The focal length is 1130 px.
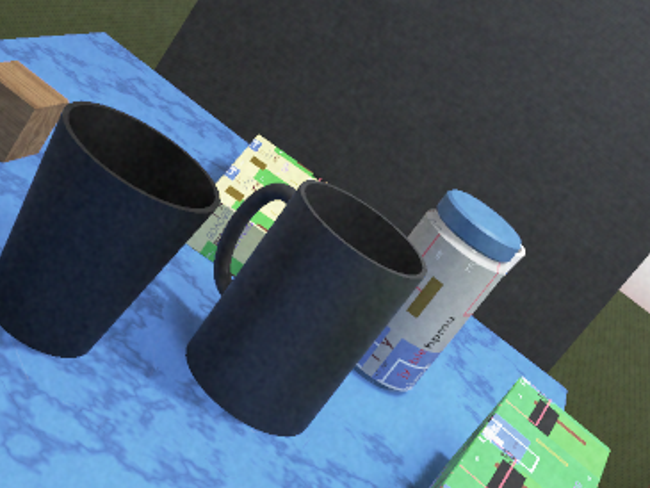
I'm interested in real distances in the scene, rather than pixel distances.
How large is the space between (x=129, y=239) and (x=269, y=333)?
0.105m

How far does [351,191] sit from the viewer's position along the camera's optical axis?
1198mm

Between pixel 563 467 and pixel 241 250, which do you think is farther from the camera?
pixel 241 250

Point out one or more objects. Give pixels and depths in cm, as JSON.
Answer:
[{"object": "block", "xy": [8, 111], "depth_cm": 66.2}, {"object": "jar", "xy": [447, 292], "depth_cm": 69.9}, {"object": "cup", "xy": [95, 228], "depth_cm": 50.0}]

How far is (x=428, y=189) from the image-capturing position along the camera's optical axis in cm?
117.6

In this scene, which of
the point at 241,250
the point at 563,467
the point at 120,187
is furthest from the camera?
the point at 241,250

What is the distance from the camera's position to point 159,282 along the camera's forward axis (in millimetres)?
668

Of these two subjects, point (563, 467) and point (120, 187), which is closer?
point (120, 187)

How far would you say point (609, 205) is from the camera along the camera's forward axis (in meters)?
1.132

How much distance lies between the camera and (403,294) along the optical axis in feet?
1.903

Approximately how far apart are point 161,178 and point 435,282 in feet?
0.680

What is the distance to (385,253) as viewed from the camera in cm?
63.0

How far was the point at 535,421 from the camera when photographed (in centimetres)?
63.4

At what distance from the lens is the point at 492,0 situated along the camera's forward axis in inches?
44.08

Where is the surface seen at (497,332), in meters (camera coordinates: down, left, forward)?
(0.093, -0.182, 1.189)

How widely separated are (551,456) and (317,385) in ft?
0.434

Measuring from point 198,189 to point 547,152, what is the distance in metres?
0.651

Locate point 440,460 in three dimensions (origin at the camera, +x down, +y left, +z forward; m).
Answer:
(0.134, -0.072, 0.698)
